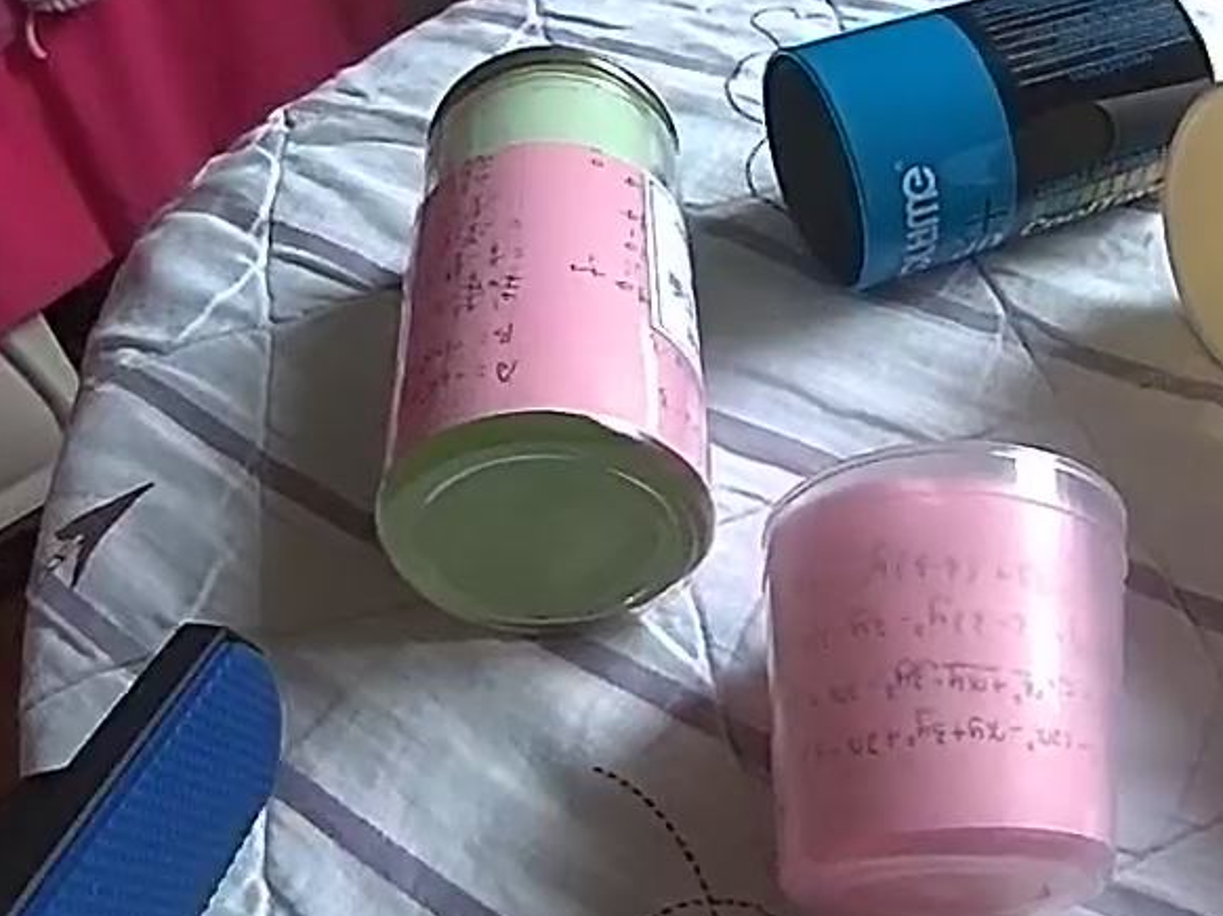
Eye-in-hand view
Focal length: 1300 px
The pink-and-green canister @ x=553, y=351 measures 6 cm across.
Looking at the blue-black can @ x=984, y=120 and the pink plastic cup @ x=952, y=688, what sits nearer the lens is the pink plastic cup.
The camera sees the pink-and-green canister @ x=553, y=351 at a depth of 24 cm.
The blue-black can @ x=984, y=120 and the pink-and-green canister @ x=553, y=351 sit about 13 cm from each other.
